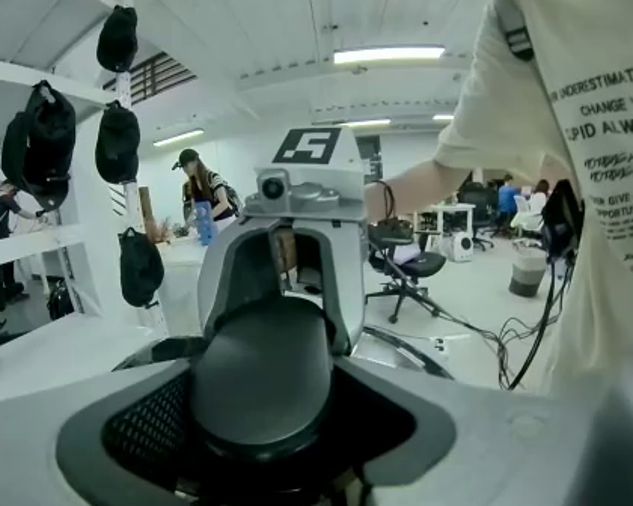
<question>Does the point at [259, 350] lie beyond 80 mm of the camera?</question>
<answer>yes</answer>
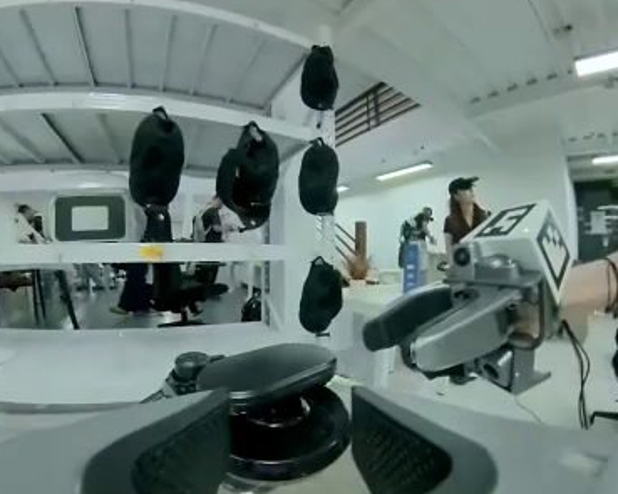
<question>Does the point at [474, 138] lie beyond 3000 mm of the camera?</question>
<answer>yes</answer>
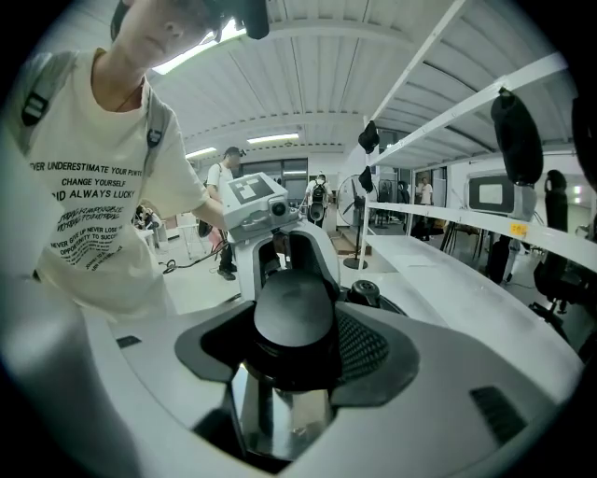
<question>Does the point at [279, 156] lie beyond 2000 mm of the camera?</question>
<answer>yes</answer>
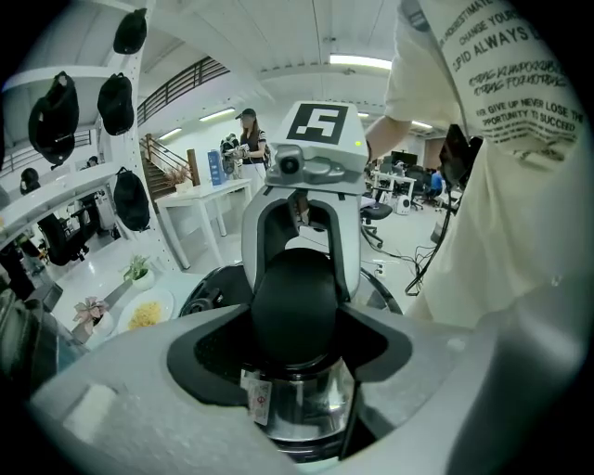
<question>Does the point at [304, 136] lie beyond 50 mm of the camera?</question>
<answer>yes</answer>
